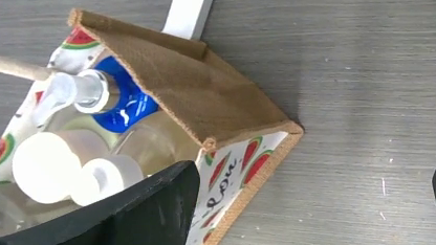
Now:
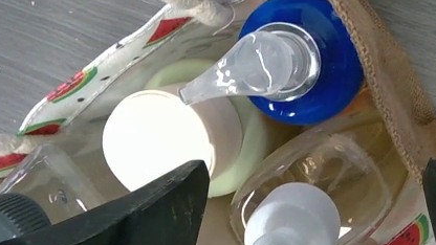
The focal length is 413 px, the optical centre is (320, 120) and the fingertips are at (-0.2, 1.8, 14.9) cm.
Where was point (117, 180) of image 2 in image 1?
[30, 198]
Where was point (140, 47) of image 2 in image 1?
[32, 114]
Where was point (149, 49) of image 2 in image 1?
[38, 114]
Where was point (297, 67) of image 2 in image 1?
[85, 89]
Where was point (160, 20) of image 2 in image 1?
[34, 92]
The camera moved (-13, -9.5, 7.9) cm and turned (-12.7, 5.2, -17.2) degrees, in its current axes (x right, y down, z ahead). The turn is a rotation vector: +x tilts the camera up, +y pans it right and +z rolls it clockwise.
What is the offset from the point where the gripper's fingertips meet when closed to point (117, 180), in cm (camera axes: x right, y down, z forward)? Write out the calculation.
In image 1: (30, 198)
Lens distortion: small
Corrected for the turn = (30, 198) rotated by (12.7, -5.2, 17.2) degrees = (-29, 7)
Shift in y = 7 − 180 = -173 px
Pixels from centre = 7 − 120 = -113 px
Depth = (focal length × move down − pixels from centre × move ahead) / shift = (413 × (-9.5) − (-113) × 7.9) / (-173) = (-3923.5 − (-892.7)) / (-173) = -3030.8 / (-173) = 17.5 cm
Right of the camera = (x − centre x) × depth / focal length = (117 − 320) × 17.5 / 413 = -8.6 cm
Down from the camera = (y − centre y) × depth / focal length = (180 − 120) × 17.5 / 413 = 2.5 cm
Offset = (right, down, depth) − fingertips = (-8.6, 2.5, 17.5) − (-0.2, 1.8, 14.9) = (-8.4, 0.7, 2.6) cm
Would closing now pinch that exact spot? no
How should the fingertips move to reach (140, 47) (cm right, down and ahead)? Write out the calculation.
In image 1: (32, 114)
Lens distortion: small
Corrected for the turn = (32, 114) rotated by (12.7, -5.2, 17.2) degrees = (-14, -86)
Shift in x = -14 − 140 = -154 px
Pixels from centre = -14 − 320 = -334 px
Depth = (focal length × move right − pixels from centre × move ahead) / shift = (413 × (-13) − (-334) × 7.9) / (-154) = (-5369 − (-2638.6)) / (-154) = -2730.4 / (-154) = 17.7 cm
Right of the camera = (x − centre x) × depth / focal length = (140 − 320) × 17.7 / 413 = -7.7 cm
Down from the camera = (y − centre y) × depth / focal length = (47 − 120) × 17.7 / 413 = -3.1 cm
Offset = (right, down, depth) − fingertips = (-7.7, -3.1, 17.7) − (-0.2, 1.8, 14.9) = (-7.5, -4.9, 2.8) cm
Would closing now pinch that exact spot? no
